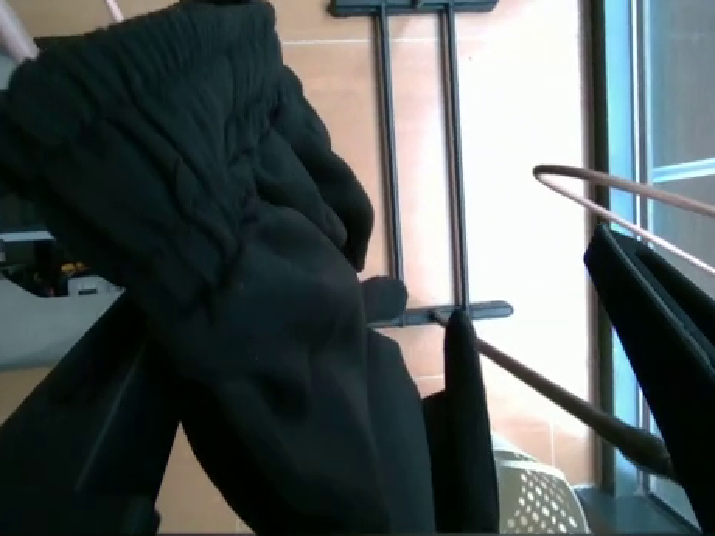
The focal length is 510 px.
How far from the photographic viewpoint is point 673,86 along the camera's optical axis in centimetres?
119.7

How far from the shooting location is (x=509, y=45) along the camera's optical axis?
1.22 metres

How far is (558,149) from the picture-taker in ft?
4.11

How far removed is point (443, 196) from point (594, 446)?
2.608 ft

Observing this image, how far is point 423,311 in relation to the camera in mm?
1258

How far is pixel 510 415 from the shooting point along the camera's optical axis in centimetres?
130.9

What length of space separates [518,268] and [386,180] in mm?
404

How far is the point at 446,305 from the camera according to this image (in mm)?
1262

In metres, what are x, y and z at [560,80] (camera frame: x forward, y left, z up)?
(1.234, -0.508, 0.470)

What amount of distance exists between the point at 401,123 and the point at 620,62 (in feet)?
1.87

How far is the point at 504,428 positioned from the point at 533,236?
19.92 inches

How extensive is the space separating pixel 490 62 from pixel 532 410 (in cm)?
89.7

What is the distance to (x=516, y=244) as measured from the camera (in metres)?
1.27

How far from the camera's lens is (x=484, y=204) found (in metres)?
1.25

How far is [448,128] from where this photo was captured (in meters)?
1.22

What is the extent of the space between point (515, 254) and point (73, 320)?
3.237 feet

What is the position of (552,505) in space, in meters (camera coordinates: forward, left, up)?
(1.061, -0.419, -0.510)

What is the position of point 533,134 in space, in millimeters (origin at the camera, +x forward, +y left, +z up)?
(1242, -443, 335)
